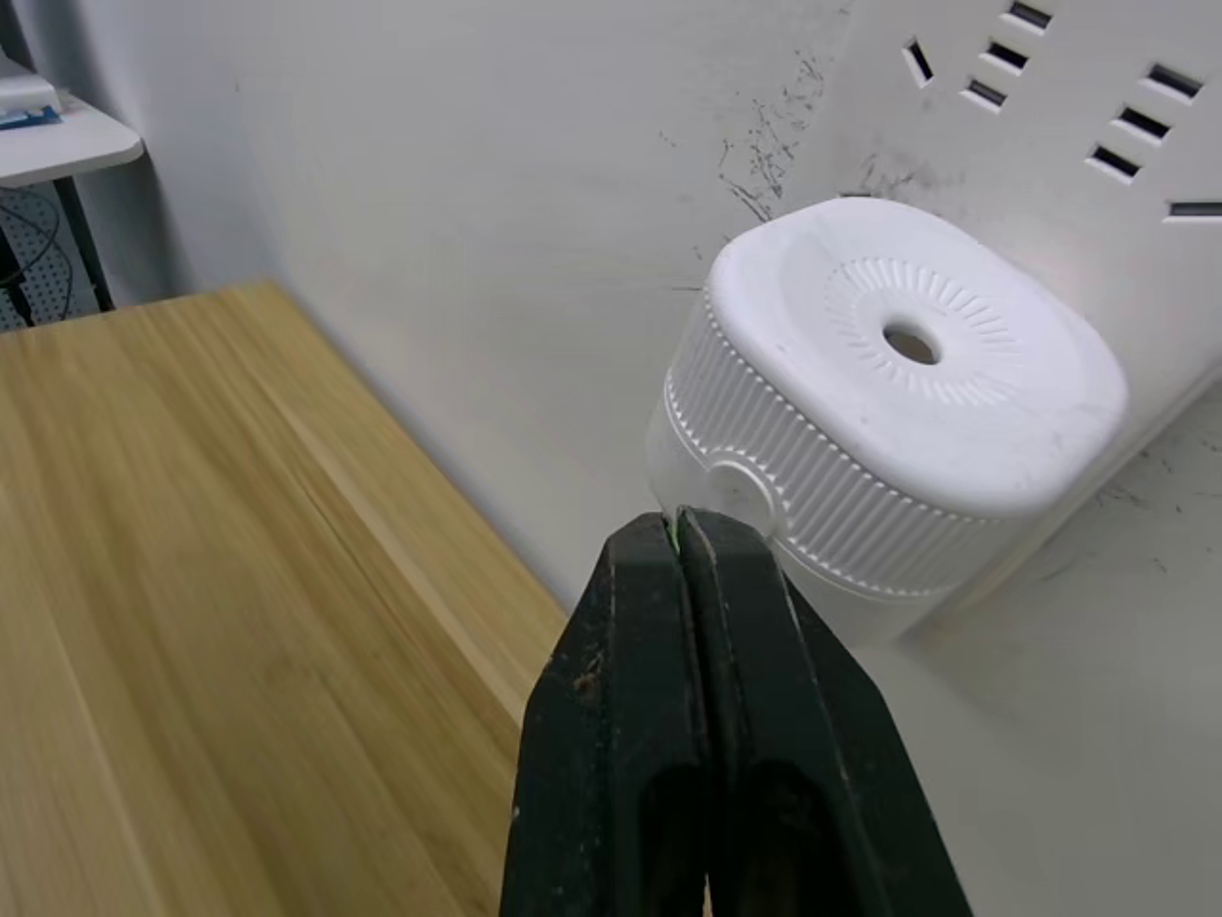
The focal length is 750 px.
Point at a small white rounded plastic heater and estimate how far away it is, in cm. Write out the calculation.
Position in the image: (884, 400)
Edge pixels: (705, 291), (1027, 524)
Size in pixels = √((1027 − 705)² + (524 − 291)²) = 397 px
True size ≈ 5.0 cm
Distance from the camera = focal length × true size ÷ size in pixels = 750 × 5.0 ÷ 397 = 9.4 cm
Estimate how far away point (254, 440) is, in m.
0.43
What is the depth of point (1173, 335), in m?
0.11
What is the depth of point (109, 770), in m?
0.28
